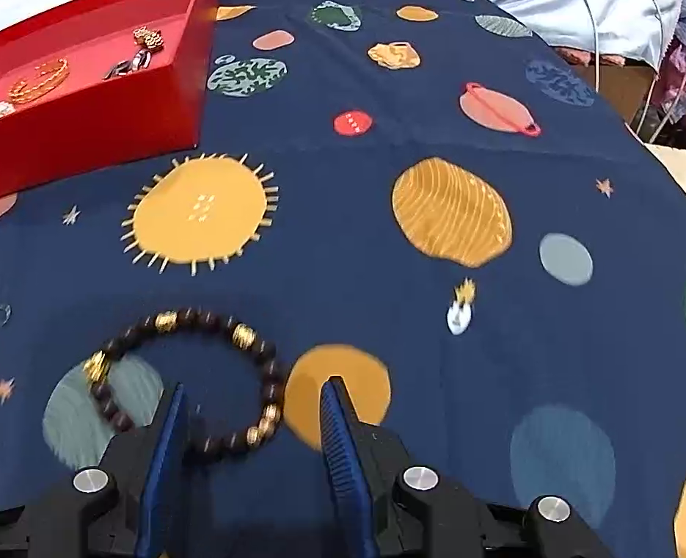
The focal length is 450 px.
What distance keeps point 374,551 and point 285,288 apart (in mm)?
110

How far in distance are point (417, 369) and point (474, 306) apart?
33mm

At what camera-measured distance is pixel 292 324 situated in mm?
157

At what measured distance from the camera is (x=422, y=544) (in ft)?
0.22

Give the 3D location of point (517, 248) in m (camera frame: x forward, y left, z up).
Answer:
(0.174, -0.071, 0.012)

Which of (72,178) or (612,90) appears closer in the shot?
(72,178)

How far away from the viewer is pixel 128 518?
0.07 m

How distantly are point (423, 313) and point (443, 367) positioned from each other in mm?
21

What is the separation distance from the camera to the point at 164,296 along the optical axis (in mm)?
165

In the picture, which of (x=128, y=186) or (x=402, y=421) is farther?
(x=128, y=186)

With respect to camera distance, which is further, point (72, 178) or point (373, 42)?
point (373, 42)

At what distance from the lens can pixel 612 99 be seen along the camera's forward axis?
1.504 feet

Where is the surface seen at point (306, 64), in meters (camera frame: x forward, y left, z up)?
(0.266, 0.019, 0.135)

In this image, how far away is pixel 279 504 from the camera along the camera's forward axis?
0.12 m

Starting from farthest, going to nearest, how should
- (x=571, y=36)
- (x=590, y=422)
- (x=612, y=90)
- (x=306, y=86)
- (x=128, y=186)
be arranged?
(x=612, y=90), (x=571, y=36), (x=306, y=86), (x=128, y=186), (x=590, y=422)

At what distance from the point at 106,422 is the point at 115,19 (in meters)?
0.38

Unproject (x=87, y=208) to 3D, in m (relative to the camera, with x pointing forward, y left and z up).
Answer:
(0.198, 0.125, 0.036)

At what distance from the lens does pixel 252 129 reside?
225mm

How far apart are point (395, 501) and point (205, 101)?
0.24 m

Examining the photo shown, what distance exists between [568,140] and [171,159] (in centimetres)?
21.1

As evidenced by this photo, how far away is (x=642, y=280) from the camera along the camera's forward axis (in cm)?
16.3

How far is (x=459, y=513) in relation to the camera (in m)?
0.07

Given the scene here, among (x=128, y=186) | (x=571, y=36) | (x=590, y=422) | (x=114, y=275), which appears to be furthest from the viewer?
(x=571, y=36)
